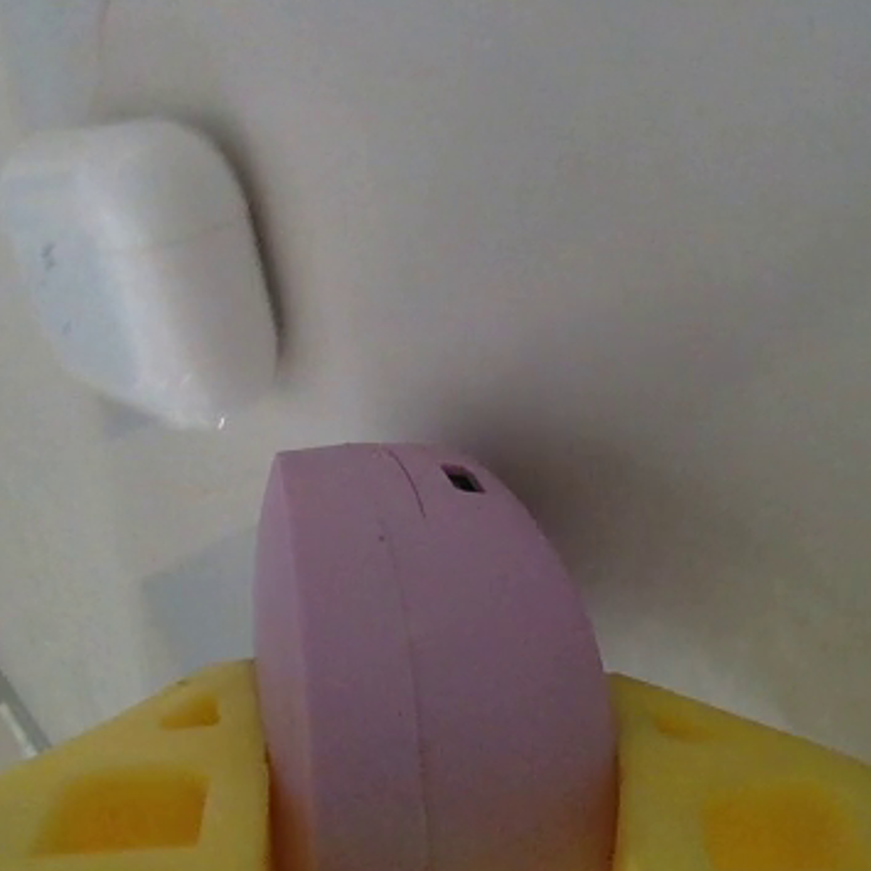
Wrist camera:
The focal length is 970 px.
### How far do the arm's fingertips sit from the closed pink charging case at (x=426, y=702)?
Approx. 2.5 centimeters.

